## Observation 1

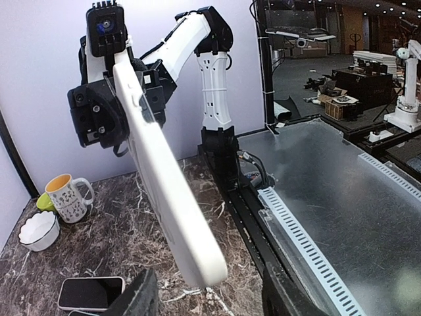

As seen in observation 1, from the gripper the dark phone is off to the left.
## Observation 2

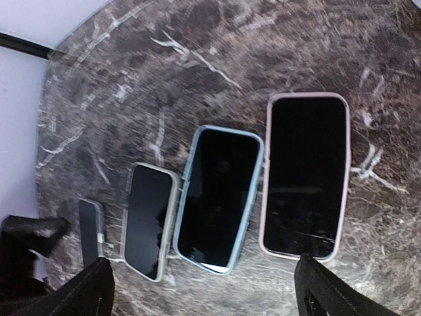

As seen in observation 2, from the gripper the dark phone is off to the right.
